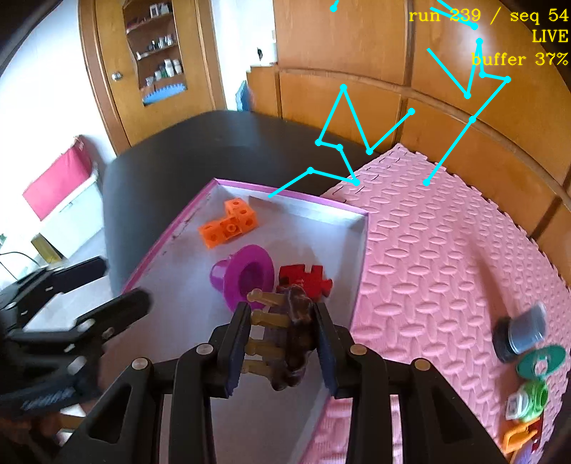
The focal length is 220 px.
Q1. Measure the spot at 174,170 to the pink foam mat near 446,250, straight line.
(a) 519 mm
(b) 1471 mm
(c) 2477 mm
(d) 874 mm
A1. (a)

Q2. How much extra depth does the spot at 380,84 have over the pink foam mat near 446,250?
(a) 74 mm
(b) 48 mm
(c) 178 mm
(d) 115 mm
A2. (d)

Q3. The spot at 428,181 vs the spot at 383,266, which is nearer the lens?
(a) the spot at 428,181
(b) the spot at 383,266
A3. (b)

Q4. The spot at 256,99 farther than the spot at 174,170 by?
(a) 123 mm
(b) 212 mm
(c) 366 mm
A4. (b)

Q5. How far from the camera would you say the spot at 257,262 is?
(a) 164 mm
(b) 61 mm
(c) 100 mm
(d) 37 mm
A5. (a)

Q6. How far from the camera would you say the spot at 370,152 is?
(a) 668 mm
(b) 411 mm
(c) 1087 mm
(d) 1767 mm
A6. (b)

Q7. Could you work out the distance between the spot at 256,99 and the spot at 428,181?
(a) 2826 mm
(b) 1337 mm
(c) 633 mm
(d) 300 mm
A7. (c)

